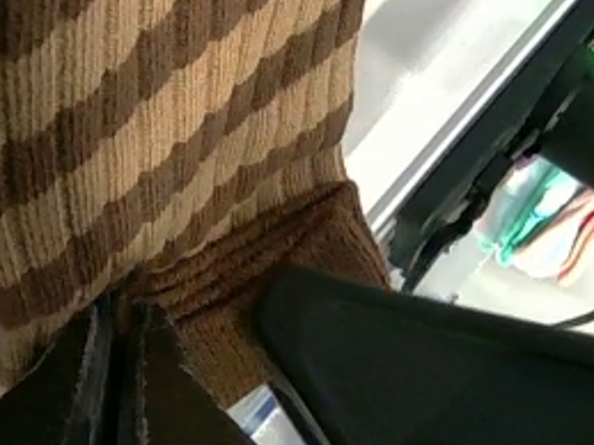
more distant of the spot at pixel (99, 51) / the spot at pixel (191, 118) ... spot at pixel (191, 118)
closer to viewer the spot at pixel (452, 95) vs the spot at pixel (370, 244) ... spot at pixel (370, 244)
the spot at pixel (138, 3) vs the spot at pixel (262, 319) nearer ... spot at pixel (138, 3)
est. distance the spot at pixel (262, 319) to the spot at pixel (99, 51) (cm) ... 7.0
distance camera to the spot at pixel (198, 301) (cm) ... 15.2
